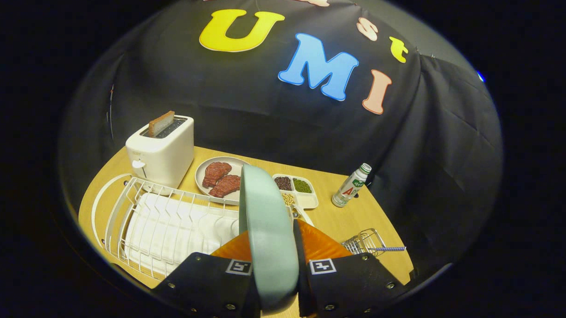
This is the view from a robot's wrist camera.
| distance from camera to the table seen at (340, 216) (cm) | 44.8 |
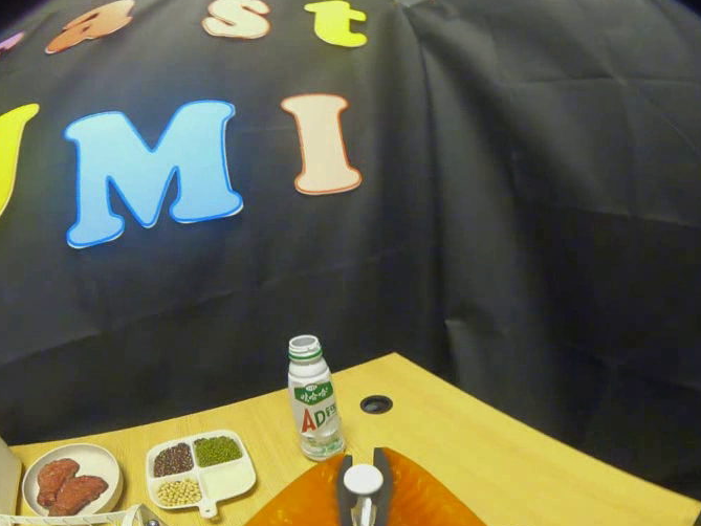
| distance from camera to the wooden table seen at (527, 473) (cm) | 29.4 |
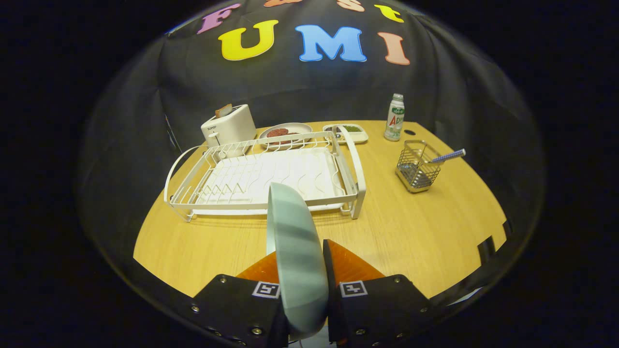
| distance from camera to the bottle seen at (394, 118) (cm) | 43.8 |
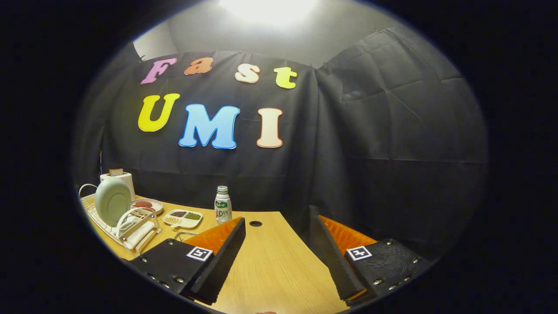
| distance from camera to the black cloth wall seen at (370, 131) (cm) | 57.9 |
